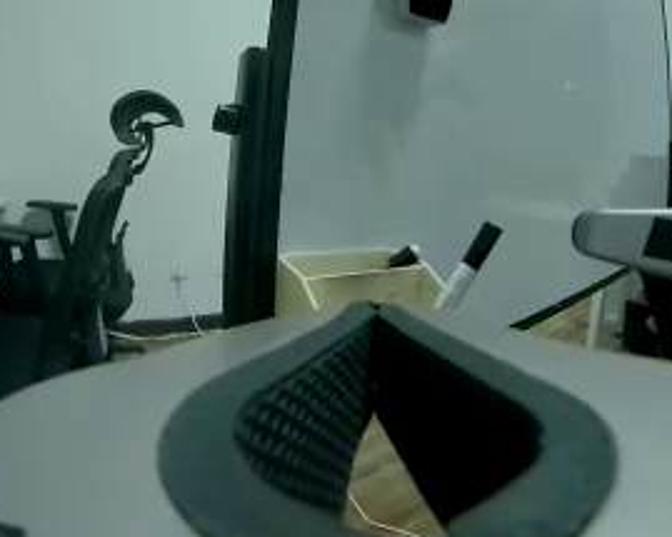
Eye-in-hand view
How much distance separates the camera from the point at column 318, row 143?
It's about 30.9 centimeters away.
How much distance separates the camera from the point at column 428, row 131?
It's about 36.1 centimeters away.
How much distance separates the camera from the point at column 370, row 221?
It's about 35.8 centimeters away.
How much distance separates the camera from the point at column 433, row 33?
It's about 32.9 centimeters away.
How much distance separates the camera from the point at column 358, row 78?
It's about 30.7 centimeters away.
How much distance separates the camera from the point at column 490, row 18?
It's about 36.1 centimeters away.
